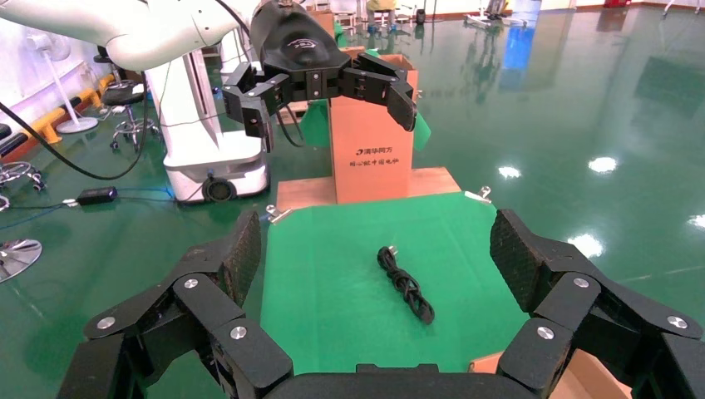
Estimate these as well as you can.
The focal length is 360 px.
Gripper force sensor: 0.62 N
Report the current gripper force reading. 0.62 N
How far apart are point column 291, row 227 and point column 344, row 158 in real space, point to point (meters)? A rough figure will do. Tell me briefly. I get 1.0 metres.
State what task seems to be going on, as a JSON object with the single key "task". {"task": "picking up a bundled black cable from a green surface"}
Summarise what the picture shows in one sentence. A black gripper is open over a green cloth holding a bundled black cable, with a white robot arm and an upright cardboard box behind it in a room with a glossy green floor.
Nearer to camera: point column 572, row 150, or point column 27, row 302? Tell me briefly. Point column 27, row 302, it seems.
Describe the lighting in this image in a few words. Bright indoor light with floor reflections
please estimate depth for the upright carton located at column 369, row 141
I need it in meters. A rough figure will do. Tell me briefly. About 1.8 metres from the camera.
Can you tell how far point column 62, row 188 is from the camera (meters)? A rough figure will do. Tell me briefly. Looks like 2.7 metres.
